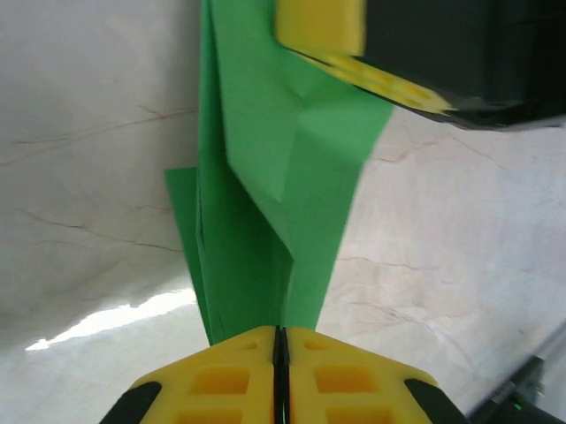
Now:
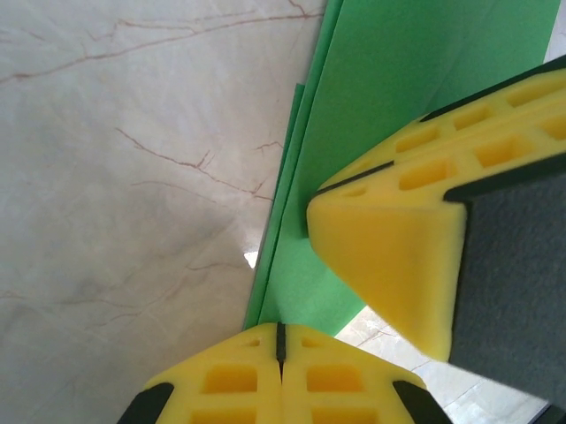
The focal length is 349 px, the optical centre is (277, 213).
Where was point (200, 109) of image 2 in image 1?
[82, 189]
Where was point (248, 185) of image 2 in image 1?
[128, 236]
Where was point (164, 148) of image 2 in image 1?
[55, 218]
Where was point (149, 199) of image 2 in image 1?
[46, 253]
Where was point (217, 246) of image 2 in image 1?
[107, 282]
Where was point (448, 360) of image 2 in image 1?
moved
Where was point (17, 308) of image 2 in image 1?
out of view
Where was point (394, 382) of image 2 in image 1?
on the gripper
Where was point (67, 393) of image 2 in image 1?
out of view
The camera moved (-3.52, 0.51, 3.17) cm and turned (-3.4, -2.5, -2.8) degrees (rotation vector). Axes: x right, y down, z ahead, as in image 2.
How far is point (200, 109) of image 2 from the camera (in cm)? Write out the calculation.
In image 1: (82, 189)
Lens distortion: small
With the camera's turn undone = (82, 189) rotated by (3.4, 2.5, 2.8) degrees = (102, 160)
Disparity in x = 102 - 200 = -98 px
Pixels from centre = 102 - 277 = -175 px
Depth = (focal length * move right - pixels from centre * move ahead) / disparity = (349 * (-3.52) - (-175) * 3.17) / (-98) = (-1228.48 - (-554.75)) / (-98) = -673.73 / (-98) = 6.9 cm
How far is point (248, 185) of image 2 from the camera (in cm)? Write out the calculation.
In image 1: (128, 236)
Lens distortion: small
With the camera's turn undone = (128, 236) rotated by (3.4, 2.5, 2.8) degrees = (145, 208)
Disparity in x = 145 - 248 = -103 px
Pixels from centre = 145 - 277 = -132 px
Depth = (focal length * move right - pixels from centre * move ahead) / disparity = (349 * (-3.52) - (-132) * 3.17) / (-103) = (-1228.48 - (-418.44)) / (-103) = -810.04 / (-103) = 7.9 cm
